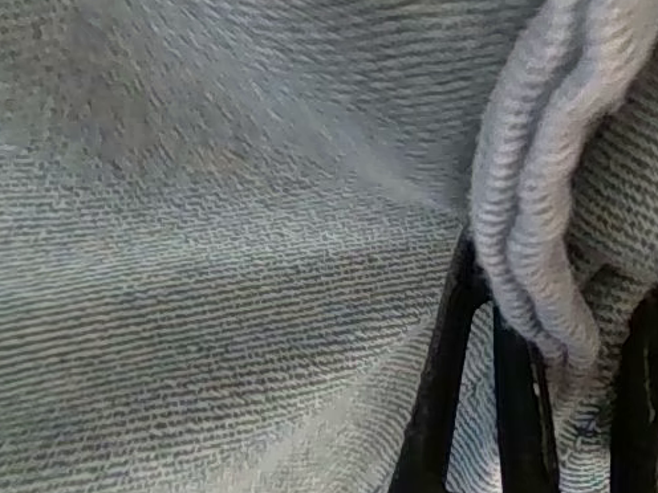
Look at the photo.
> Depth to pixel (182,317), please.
~131 mm.
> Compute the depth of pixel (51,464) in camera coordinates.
~144 mm.
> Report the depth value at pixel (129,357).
~136 mm.
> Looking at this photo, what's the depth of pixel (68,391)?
~139 mm.
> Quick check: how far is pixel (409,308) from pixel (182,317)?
~33 mm.
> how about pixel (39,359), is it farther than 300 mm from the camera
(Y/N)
N.
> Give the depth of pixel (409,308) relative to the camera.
~126 mm.
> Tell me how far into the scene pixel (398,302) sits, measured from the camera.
~126 mm.
